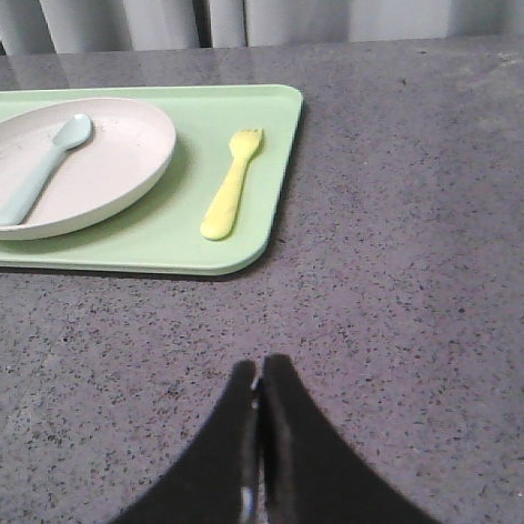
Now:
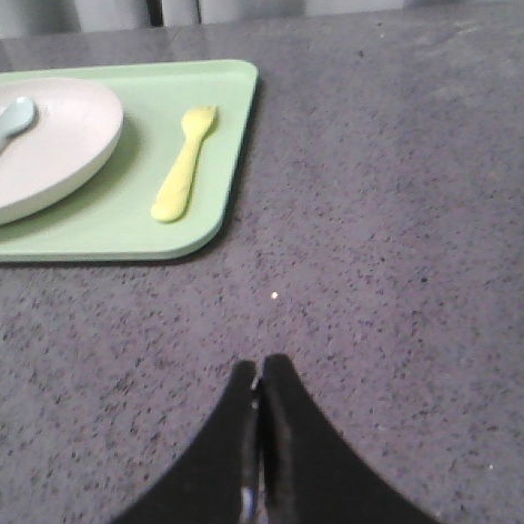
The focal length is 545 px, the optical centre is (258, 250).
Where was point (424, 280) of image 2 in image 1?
[462, 310]
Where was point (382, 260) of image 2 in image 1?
[421, 288]
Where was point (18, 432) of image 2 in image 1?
[78, 427]
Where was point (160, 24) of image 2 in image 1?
[208, 45]
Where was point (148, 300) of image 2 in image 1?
[196, 313]
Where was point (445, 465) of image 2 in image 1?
[477, 490]
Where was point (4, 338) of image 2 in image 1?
[65, 340]
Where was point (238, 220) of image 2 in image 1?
[282, 241]
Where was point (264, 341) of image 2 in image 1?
[306, 359]
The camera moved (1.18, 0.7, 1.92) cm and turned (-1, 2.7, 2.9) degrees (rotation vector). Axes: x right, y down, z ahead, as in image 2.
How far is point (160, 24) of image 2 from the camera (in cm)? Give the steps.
Match in image 1: (208, 45)
Lens distortion: small
Without the rotation = (208, 45) rotated by (1, -2.7, -2.9) degrees = (171, 36)
Disparity in y = 36 − 24 = 12 px
Pixels from centre = 36 − 250 = -214 px
Depth = (focal length × move down − pixels from centre × move ahead) ÷ disparity = (545 × 0.7 − (-214) × 1.92) ÷ 12 = (381.5 − (-410.88)) ÷ 12 = 792.38 ÷ 12 = 66.0 cm
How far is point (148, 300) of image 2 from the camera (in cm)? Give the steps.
Match in image 1: (196, 313)
Lens distortion: small
Without the rotation = (196, 313) rotated by (1, -2.7, -2.9) degrees = (173, 307)
Disparity in x = 173 − 148 = 25 px
Pixels from centre = 173 − 258 = -85 px
Depth = (focal length × move right − pixels from centre × move ahead) ÷ disparity = (545 × 1.18 − (-85) × 1.92) ÷ 25 = (643.1 − (-163.2)) ÷ 25 = 806.3 ÷ 25 = 32.3 cm
